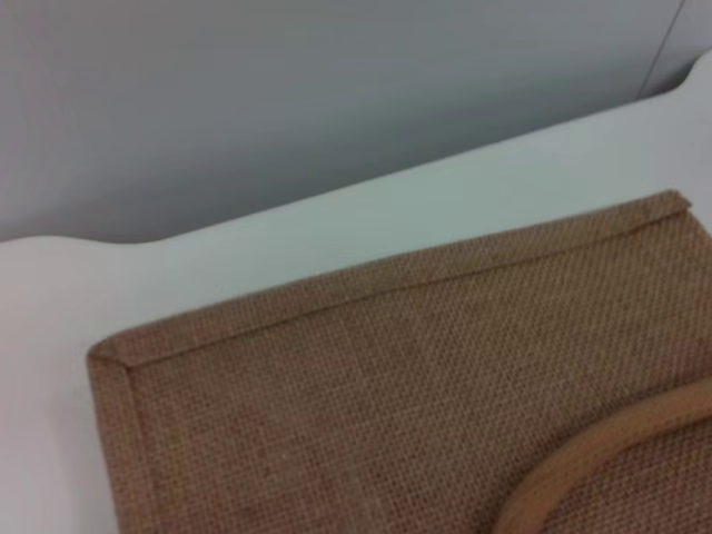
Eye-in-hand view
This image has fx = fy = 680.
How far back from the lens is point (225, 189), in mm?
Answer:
366 mm
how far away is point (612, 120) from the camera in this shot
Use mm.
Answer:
374 mm
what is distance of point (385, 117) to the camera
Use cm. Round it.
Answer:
37 cm
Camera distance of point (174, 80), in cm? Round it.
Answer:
30 cm
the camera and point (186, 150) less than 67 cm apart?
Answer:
yes
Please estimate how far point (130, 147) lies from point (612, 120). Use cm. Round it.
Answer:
25 cm
